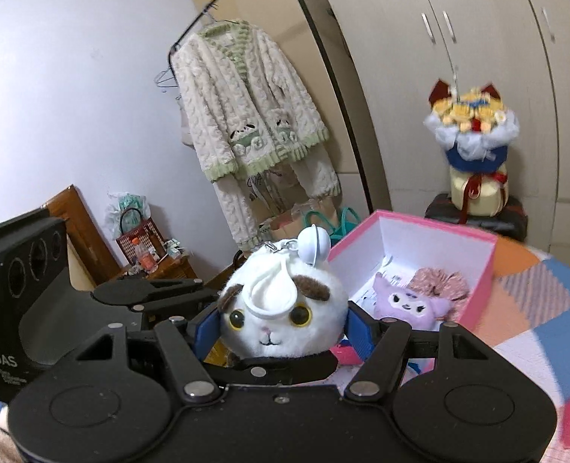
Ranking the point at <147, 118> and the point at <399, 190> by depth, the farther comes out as the point at <147, 118>.
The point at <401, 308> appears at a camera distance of 0.29 m.
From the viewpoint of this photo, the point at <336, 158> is 1.31 m away.
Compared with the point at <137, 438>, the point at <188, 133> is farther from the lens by 1.40 m.
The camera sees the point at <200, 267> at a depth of 1.67 m.
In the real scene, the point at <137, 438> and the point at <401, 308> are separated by 0.31 m, point to point.
